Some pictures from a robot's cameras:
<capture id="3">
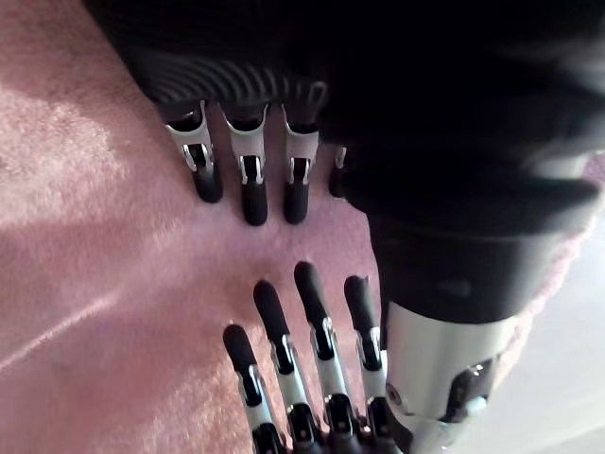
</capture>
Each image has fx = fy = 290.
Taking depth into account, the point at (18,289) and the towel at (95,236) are 5.4 centimeters apart.
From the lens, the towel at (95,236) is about 16.7 centimeters away.
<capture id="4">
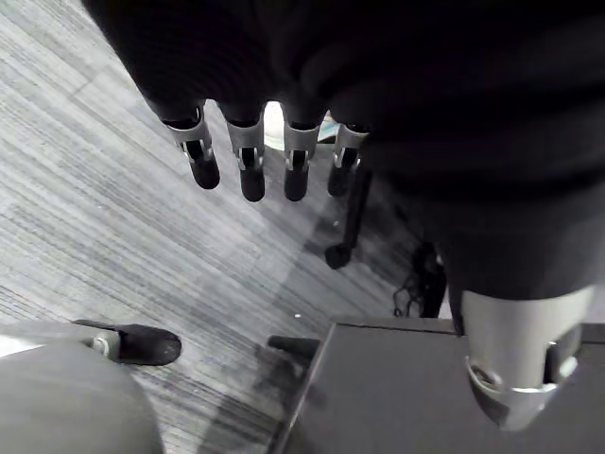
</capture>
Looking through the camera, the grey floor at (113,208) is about 52.7 centimeters away.
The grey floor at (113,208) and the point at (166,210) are 8.7 centimeters apart.
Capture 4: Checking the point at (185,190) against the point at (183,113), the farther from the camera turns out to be the point at (185,190).
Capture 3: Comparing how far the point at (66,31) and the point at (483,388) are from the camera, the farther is the point at (66,31).
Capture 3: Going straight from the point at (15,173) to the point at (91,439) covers 16.2 centimeters.
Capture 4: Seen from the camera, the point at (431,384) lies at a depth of 27.3 centimeters.
